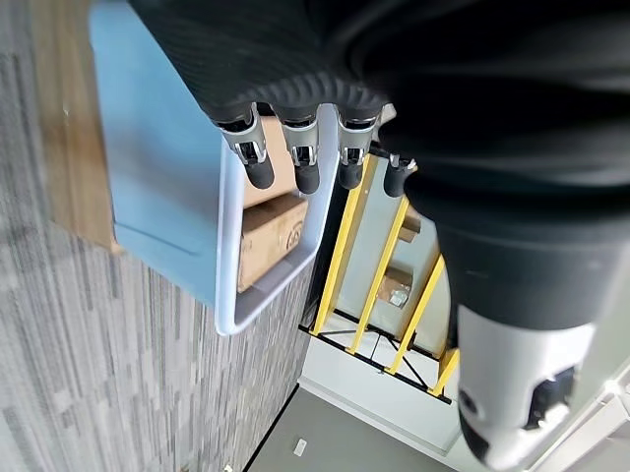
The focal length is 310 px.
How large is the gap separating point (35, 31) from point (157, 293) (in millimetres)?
632

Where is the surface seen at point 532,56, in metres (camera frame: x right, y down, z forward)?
(0.029, -0.027, 0.042)

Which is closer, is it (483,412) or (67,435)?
(483,412)

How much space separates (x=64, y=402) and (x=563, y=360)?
102.0cm

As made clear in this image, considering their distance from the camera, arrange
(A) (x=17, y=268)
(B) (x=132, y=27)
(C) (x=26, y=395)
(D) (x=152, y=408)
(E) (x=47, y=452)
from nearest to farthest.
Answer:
(B) (x=132, y=27), (A) (x=17, y=268), (C) (x=26, y=395), (E) (x=47, y=452), (D) (x=152, y=408)

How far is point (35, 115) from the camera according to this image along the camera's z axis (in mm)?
486

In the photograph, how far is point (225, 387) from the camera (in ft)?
5.157

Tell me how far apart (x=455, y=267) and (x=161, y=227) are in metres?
0.483

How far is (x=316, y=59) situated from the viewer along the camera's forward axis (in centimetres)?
7.1

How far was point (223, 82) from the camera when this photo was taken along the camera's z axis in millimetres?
86

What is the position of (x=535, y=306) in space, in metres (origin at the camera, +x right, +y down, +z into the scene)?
(0.039, 0.010, 0.056)

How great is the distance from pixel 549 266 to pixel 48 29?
646 mm

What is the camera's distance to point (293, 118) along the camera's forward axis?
12.9cm

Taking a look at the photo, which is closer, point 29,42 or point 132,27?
point 132,27

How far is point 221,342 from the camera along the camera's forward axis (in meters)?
1.342

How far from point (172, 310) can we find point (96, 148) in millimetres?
629

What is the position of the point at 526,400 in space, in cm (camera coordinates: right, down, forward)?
(4.3, 3.1, 6.4)

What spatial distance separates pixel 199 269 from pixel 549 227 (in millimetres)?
461

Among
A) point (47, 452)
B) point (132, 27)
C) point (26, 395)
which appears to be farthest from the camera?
point (47, 452)

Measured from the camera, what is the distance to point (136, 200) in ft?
1.535

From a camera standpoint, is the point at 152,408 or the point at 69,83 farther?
the point at 152,408

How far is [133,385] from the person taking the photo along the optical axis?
949 mm

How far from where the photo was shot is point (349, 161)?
0.167 meters
